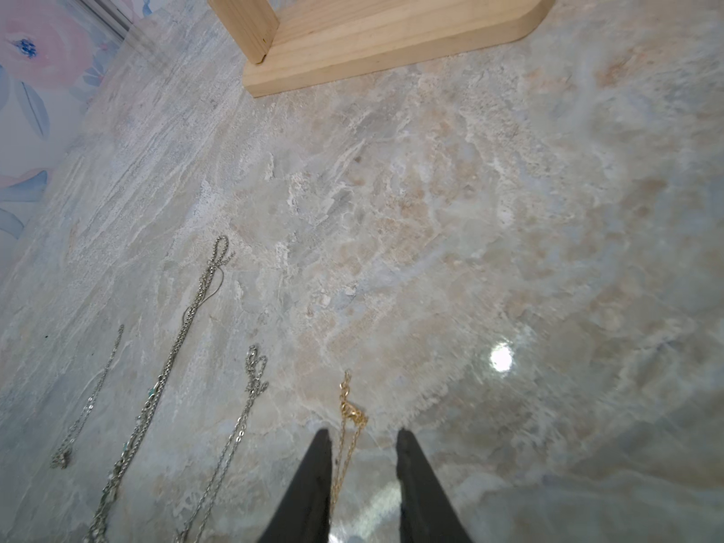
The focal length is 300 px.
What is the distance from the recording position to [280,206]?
0.223m

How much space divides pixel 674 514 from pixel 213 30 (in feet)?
1.775

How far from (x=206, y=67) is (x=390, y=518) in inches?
17.43

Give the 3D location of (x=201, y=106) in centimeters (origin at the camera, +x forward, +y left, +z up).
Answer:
(33.5, 17.5, 16.8)

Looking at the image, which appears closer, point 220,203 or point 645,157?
point 645,157

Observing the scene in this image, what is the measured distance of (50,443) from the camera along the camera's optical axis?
0.263 metres

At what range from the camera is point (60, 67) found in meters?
0.558

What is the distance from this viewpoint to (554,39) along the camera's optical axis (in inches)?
6.41

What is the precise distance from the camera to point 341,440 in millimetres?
147

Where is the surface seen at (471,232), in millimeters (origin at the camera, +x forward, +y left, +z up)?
(151, -55, 18)

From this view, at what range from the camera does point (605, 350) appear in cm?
11.2

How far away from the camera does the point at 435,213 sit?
163 mm

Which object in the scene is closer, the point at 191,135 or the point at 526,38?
the point at 526,38

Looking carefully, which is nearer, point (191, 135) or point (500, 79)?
point (500, 79)

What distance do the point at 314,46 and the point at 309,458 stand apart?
0.273m

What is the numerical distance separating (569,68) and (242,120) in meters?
0.258

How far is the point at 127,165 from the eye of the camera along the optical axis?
0.376 metres
